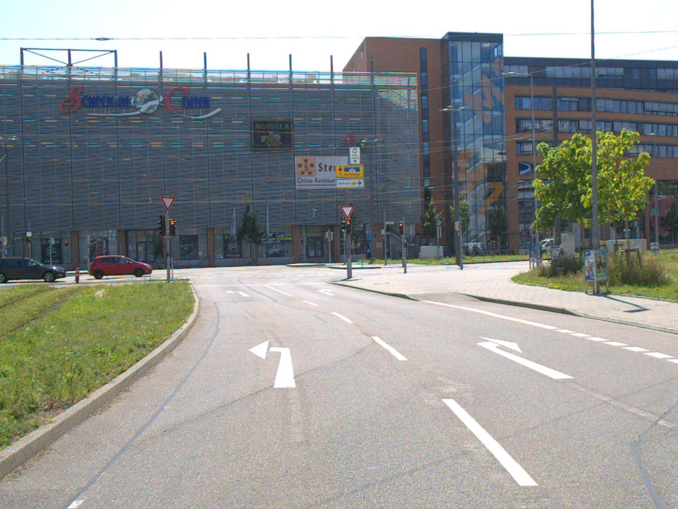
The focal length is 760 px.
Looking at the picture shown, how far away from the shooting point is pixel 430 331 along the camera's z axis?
1491 cm

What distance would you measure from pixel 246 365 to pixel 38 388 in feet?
9.75

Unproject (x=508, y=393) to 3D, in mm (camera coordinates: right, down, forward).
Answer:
(1823, 1429, 8136)

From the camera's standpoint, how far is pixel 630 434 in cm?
619

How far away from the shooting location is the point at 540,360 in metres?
10.6

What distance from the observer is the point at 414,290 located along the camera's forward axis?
28.8 metres

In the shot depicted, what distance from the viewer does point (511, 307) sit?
20562 millimetres

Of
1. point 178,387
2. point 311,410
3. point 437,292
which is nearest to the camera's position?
point 311,410

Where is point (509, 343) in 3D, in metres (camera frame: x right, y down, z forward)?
(2.83, 1.41, 12.54)

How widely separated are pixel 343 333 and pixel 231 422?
26.2 feet

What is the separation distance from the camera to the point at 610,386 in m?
8.34

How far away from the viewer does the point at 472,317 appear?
1790 centimetres

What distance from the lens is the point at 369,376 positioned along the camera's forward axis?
31.0 feet

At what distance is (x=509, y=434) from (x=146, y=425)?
10.8 feet

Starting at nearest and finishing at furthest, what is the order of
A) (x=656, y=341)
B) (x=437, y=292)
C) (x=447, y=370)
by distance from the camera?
(x=447, y=370)
(x=656, y=341)
(x=437, y=292)

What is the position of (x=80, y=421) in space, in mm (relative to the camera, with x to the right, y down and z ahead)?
(-2317, 1428, 7004)

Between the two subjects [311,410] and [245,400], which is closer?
[311,410]

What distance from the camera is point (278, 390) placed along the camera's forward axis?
8.75m

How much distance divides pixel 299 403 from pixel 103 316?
12.0 meters

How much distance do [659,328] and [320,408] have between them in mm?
9122

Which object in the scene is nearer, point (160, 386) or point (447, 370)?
point (160, 386)

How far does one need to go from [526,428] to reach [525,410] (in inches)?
29.3

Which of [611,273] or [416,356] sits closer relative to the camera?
[416,356]
